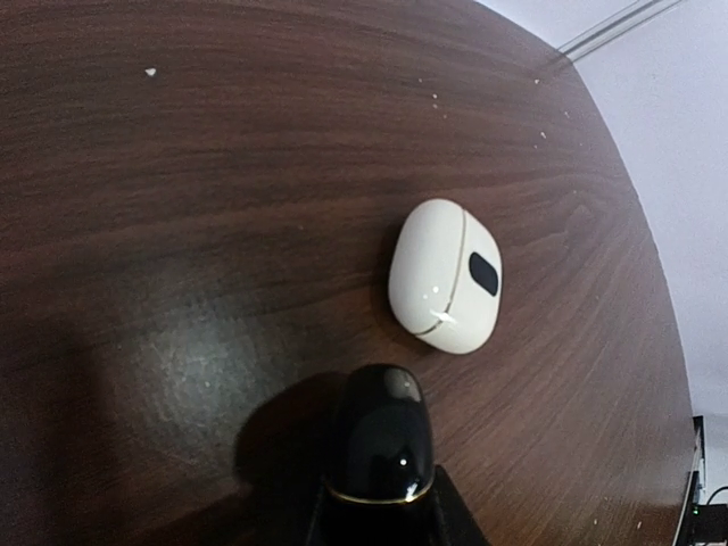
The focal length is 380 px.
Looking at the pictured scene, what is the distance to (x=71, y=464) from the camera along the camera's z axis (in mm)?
64

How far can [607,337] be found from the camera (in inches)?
10.03

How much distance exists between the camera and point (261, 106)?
0.399 ft

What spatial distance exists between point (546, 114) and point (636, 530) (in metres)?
0.388

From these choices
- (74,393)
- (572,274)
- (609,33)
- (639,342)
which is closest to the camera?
(74,393)

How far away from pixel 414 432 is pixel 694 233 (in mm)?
656

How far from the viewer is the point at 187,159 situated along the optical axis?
102 millimetres

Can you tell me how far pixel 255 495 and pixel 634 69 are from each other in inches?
28.26

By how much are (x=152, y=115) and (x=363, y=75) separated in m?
0.099

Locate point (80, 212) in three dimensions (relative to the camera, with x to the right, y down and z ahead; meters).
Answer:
(-0.077, -0.019, 0.079)

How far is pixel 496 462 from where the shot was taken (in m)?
0.147

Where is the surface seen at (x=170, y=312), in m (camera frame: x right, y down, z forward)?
(-0.053, 0.007, 0.089)

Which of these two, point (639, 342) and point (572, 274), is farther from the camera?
point (639, 342)

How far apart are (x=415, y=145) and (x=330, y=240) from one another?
0.237 ft

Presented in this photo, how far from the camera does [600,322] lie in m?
0.250

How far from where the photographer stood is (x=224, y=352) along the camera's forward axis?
0.096 m

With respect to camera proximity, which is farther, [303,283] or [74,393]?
[303,283]

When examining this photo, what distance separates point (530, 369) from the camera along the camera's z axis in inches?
6.99

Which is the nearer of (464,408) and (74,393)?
(74,393)

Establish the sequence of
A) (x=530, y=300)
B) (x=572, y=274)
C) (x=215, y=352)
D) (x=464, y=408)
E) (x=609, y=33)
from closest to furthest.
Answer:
(x=215, y=352), (x=464, y=408), (x=530, y=300), (x=572, y=274), (x=609, y=33)

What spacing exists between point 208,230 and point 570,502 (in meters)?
0.227

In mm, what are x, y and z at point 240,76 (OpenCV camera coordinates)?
(-48, -75, 119)

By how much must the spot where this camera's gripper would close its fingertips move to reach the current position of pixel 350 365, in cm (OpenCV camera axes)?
(-0.8, -2.8, 2.5)

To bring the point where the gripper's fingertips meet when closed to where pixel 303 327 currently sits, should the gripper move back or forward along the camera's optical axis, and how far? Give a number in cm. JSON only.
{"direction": "forward", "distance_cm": 1.9}

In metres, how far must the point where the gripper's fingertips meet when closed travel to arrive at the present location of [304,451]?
0.023

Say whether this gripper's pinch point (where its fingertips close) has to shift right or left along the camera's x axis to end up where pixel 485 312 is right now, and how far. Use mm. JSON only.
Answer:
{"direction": "right", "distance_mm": 37}

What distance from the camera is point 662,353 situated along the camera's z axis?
373 millimetres
